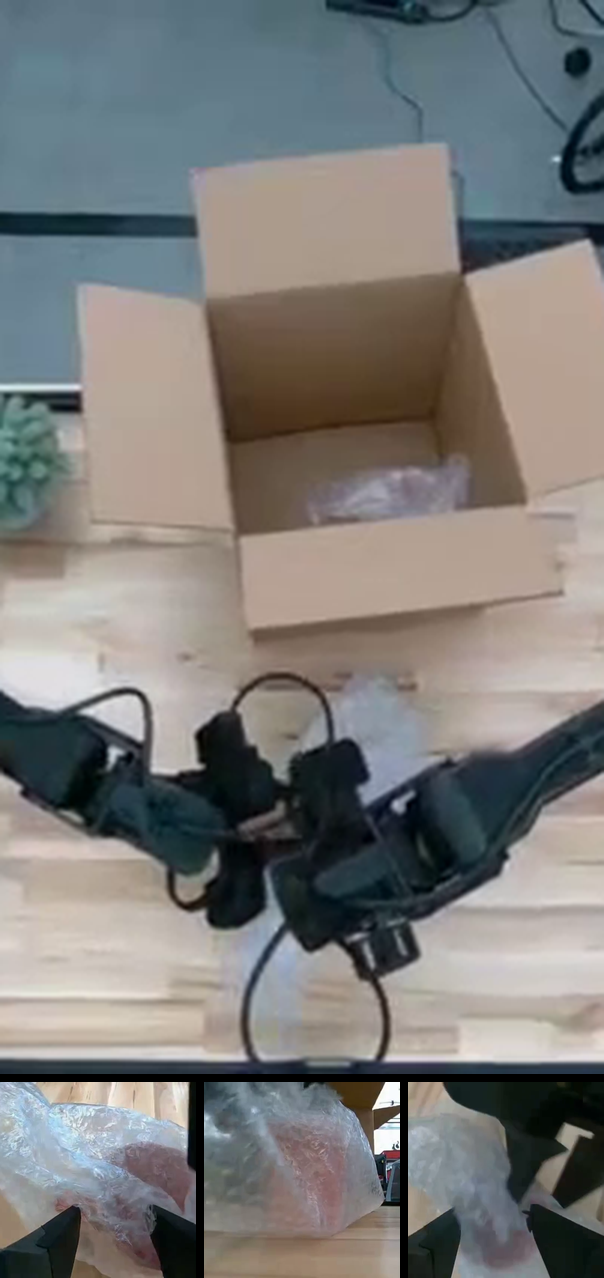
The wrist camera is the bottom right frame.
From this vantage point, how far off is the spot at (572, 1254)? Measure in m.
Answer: 0.070 meters
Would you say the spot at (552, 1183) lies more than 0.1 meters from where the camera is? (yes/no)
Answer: yes
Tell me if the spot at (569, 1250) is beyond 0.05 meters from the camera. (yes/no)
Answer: yes
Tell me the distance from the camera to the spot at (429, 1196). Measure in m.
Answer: 0.212 meters
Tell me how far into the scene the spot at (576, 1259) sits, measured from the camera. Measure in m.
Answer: 0.069 meters
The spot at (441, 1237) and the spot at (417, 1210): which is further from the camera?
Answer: the spot at (417, 1210)
